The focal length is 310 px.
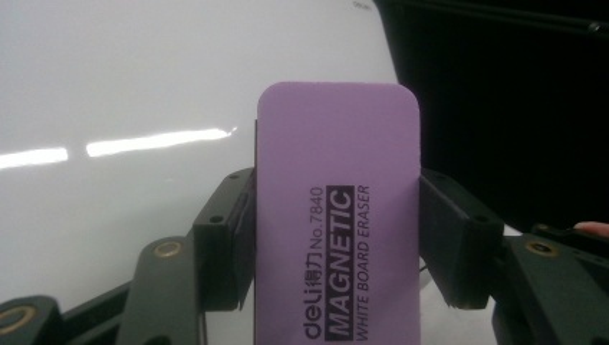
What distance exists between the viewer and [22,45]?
142mm

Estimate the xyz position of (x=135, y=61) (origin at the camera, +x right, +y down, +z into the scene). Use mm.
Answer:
(-94, -62, 172)

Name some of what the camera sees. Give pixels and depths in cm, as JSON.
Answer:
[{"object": "white whiteboard", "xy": [129, 86], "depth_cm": 16.7}, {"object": "purple magnetic whiteboard eraser", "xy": [338, 216], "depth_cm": 8.5}]

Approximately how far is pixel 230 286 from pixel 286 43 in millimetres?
216

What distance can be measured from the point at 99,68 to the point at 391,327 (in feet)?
0.583

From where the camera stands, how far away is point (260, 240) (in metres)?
0.084

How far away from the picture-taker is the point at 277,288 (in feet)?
0.272

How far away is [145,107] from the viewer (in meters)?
0.170

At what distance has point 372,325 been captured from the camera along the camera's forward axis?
83mm

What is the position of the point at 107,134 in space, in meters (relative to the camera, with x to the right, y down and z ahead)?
(-0.100, -0.019, 0.156)

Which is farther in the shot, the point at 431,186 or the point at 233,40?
the point at 233,40

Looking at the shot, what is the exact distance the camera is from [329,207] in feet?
0.279

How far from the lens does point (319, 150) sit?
88 mm

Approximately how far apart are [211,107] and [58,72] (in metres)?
0.076

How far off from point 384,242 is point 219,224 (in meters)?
0.045

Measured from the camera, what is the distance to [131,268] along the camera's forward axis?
151 millimetres

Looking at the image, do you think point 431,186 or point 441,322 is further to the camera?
point 441,322

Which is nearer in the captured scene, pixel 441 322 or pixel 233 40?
pixel 233 40
